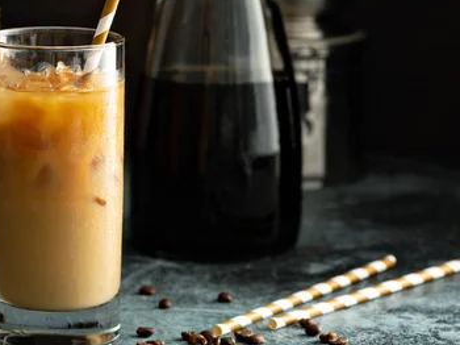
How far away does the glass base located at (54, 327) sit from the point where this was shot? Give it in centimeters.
about 85.7 centimeters
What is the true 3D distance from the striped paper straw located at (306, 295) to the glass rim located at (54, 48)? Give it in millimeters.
about 185 millimeters
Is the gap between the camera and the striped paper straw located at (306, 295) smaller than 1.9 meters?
yes
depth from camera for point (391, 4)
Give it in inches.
about 47.5 inches
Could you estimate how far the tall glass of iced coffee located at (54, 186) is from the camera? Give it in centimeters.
about 84.4 centimeters
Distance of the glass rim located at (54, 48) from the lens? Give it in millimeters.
about 832 millimeters
